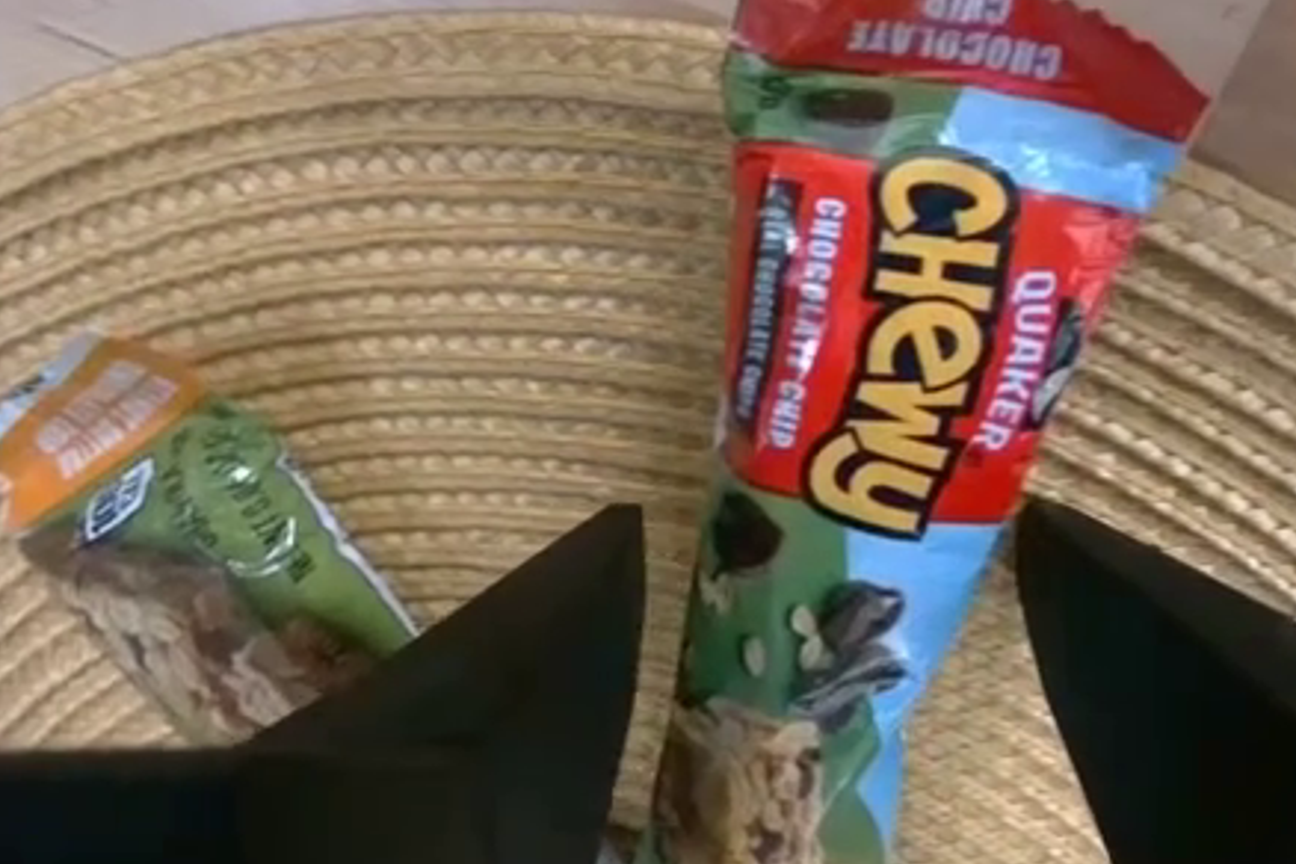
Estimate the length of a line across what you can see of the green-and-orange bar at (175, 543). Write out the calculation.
Physical size ≈ 2.9 cm
Endpoints: (80, 620), (285, 455)
Size in the image = √((285 - 80)² + (620 - 455)²) = 263 px
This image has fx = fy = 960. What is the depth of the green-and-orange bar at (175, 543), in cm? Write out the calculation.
Distance from the camera = focal length × physical size / size in the image = 960 × 2.9 / 263 = 10.6 cm
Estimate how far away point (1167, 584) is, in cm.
8.1
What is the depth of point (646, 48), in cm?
10.0
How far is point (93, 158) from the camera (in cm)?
11.3
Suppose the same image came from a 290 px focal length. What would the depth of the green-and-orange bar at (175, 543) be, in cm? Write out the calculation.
Distance from the camera = focal length × physical size / size in the image = 290 × 2.9 / 263 = 3.2 cm
